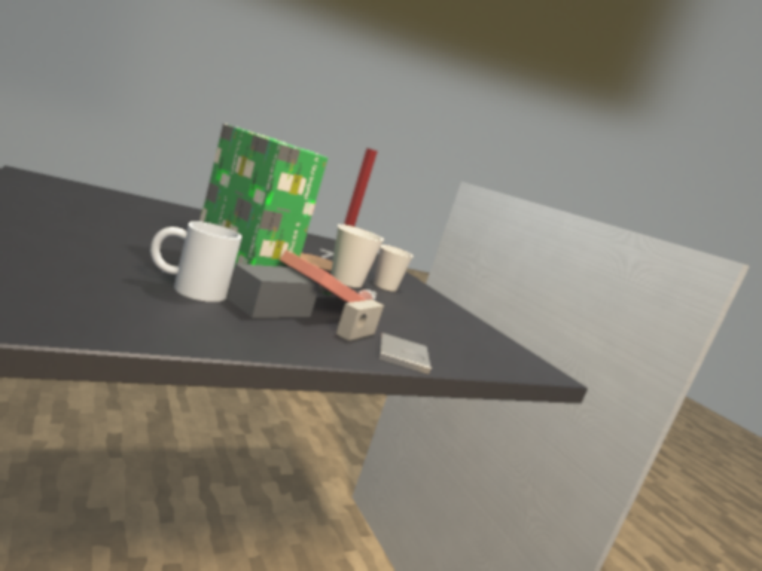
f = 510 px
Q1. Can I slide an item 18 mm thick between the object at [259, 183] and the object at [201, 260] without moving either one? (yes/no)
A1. yes

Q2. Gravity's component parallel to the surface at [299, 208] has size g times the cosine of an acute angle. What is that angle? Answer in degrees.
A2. roughly 0°

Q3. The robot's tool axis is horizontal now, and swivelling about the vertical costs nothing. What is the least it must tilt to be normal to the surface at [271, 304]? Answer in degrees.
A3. roughly 0°

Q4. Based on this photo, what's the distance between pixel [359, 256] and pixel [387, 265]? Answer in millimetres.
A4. roughly 89 mm

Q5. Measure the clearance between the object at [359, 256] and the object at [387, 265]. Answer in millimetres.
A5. roughly 22 mm

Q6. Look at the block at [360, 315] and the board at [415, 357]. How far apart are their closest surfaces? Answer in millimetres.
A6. roughly 15 mm

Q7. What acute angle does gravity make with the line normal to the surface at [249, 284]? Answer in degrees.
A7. roughly 89°

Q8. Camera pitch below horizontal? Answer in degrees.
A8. roughly 13°

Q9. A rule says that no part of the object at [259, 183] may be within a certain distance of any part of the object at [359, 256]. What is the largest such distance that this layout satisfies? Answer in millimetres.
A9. roughly 146 mm

